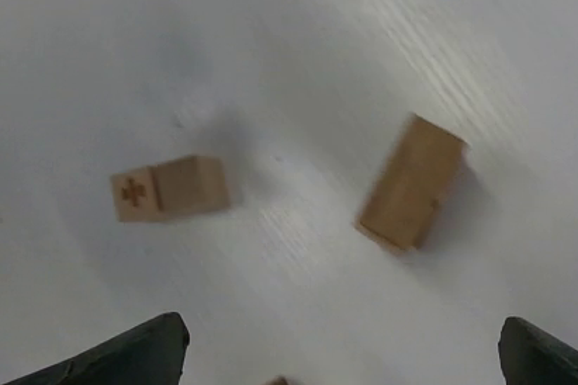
Query: Which side of the cross is the plain tan cube at 407,198 on in the image, left or right?
Result: Right
Query: Is a 35 cm forward movement of the gripper going to overshoot the cross with the fingertips? Return a boolean.
Result: True
